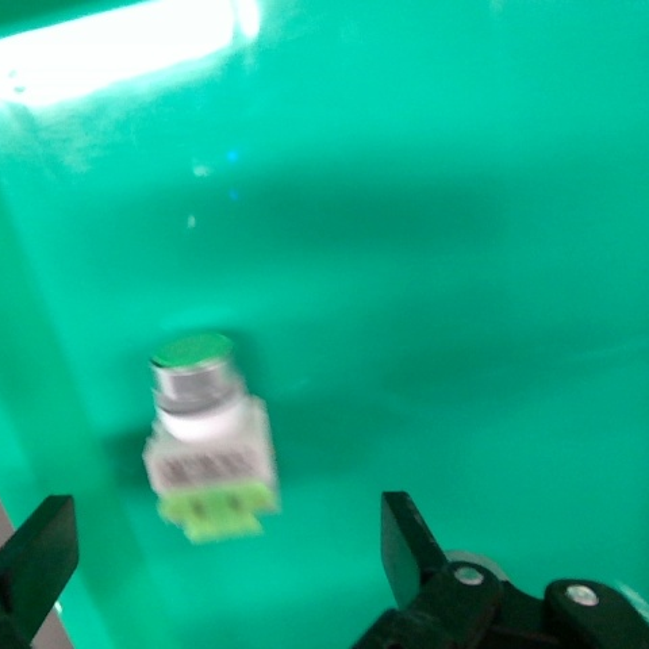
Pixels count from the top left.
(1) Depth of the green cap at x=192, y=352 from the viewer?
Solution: 16.7 centimetres
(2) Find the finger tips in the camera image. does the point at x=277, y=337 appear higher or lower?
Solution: Higher
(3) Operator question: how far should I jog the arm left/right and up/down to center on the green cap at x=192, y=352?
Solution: Left 1.2 centimetres and up 5.5 centimetres
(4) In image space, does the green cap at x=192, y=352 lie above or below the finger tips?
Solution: Above
